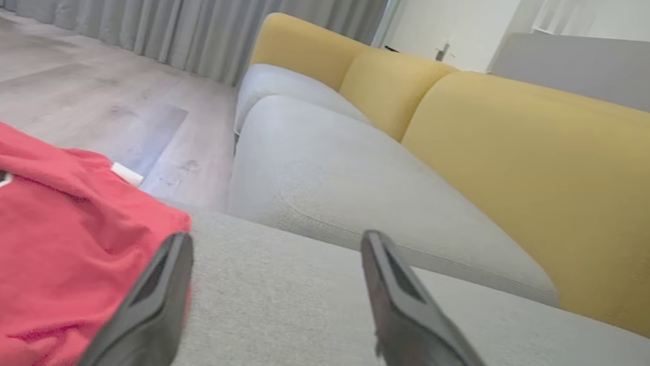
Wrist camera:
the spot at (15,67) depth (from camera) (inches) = 73.6
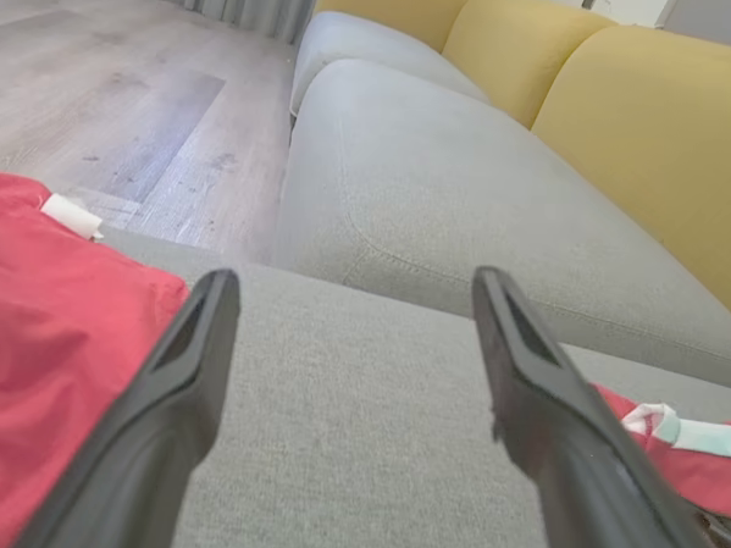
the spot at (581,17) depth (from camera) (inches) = 64.8
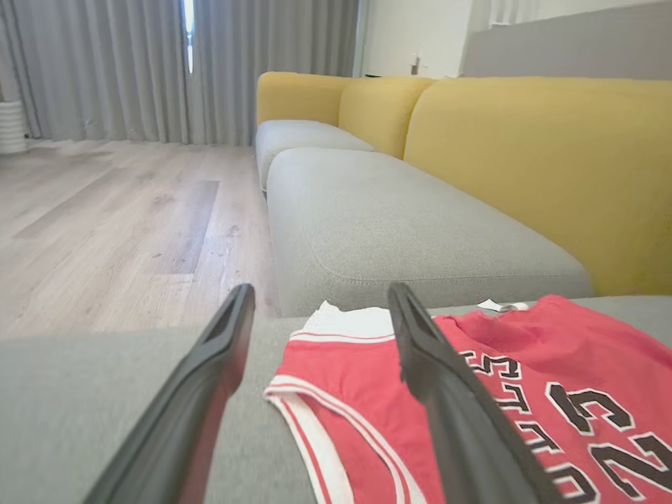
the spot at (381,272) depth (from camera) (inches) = 21.9
